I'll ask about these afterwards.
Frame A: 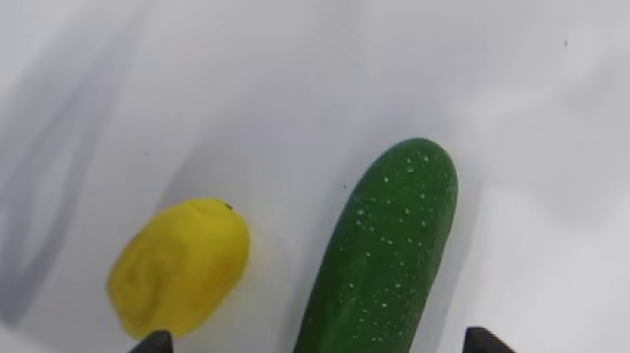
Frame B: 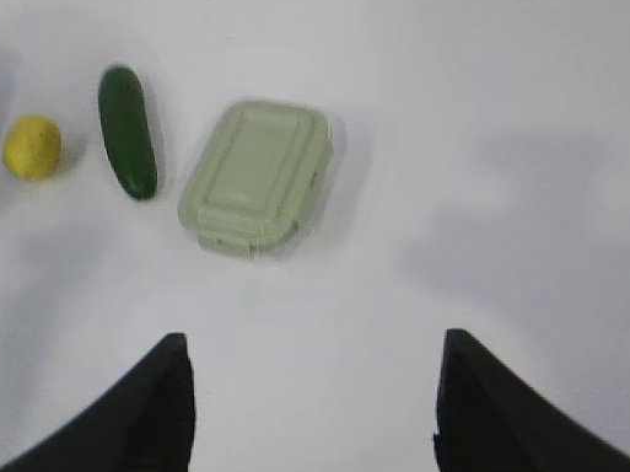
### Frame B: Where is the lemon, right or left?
Left.

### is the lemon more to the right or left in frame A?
Left.

